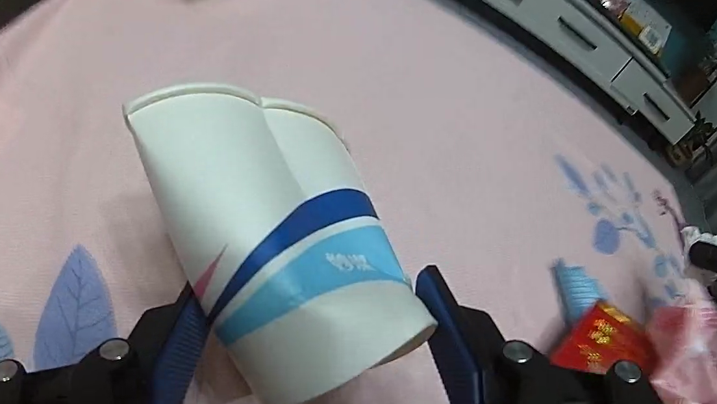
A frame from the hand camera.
> For someone looking through this camera's viewfinder, is the pink table cover at x=0, y=222 on their right or left?
left
> If the image were rotated a full 360 degrees, which side would the pink table cover at x=0, y=222 be on, left or right?
left
